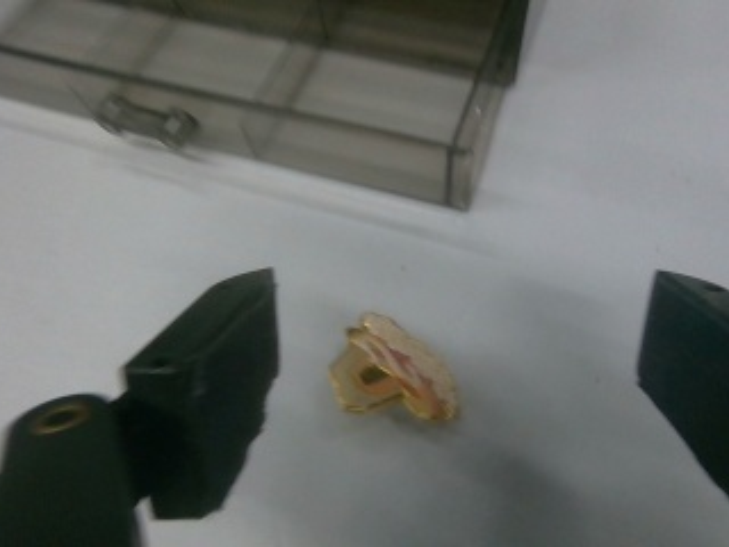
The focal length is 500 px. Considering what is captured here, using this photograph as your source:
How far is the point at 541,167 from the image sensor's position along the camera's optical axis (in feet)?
0.558

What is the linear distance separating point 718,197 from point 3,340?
23.6 centimetres

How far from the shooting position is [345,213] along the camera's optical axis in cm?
17.0

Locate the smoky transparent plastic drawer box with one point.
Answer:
(304, 78)

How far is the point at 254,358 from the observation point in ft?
0.276

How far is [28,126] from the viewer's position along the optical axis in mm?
208

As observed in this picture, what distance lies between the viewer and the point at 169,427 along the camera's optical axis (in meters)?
0.067

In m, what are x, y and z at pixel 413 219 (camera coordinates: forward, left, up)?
(0.166, -0.017, 0.018)

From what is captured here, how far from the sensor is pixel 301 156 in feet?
0.559

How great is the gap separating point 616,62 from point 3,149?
0.243m

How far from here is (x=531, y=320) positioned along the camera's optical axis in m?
0.144

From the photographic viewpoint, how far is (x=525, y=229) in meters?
0.159

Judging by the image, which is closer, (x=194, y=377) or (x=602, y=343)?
(x=194, y=377)

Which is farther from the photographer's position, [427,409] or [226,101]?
[226,101]

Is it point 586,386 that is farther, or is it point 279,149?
point 279,149

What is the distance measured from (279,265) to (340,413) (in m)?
0.053

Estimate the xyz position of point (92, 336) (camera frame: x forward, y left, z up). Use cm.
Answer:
(15.9, 8.3, -1.9)

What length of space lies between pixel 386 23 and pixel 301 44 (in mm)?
37
